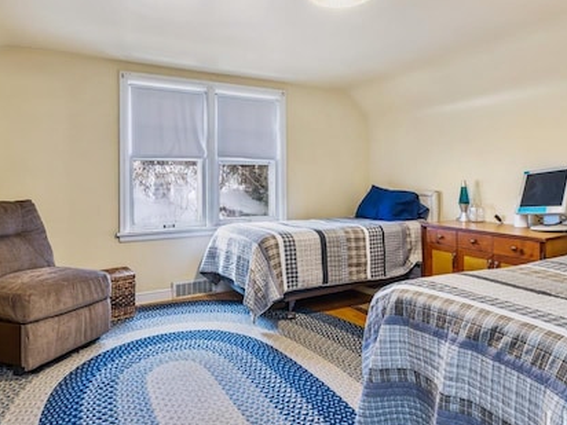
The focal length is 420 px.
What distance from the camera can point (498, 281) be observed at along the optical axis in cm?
175

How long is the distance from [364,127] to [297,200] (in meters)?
1.31

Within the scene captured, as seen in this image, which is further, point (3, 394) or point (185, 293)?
point (185, 293)

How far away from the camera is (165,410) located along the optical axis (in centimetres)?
209

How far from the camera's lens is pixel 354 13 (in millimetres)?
2724

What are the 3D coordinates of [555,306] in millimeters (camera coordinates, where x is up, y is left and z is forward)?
(-319, -929, 1410)

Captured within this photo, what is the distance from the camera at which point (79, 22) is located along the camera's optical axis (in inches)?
115

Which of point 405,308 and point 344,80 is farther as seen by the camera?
point 344,80

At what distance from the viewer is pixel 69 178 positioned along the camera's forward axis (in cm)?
368

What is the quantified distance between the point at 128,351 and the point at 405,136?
11.3 ft

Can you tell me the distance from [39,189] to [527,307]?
143 inches

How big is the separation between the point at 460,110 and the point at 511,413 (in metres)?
3.29

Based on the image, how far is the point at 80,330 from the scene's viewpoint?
2746mm

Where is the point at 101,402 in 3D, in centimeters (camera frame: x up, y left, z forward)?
(-96, 92, 217)

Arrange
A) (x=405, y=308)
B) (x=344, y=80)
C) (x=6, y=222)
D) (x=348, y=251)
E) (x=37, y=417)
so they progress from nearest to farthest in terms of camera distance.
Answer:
1. (x=405, y=308)
2. (x=37, y=417)
3. (x=6, y=222)
4. (x=348, y=251)
5. (x=344, y=80)

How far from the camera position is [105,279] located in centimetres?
294

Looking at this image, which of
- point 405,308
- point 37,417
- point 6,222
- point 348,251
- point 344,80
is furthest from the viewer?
point 344,80

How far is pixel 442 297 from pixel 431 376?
11.3 inches

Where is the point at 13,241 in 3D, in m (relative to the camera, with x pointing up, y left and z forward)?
(-0.20, 1.89, 3.01)

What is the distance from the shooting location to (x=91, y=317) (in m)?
2.82

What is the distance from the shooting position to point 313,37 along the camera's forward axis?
318 centimetres

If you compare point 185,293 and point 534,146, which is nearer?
point 534,146

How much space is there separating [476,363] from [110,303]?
276 cm
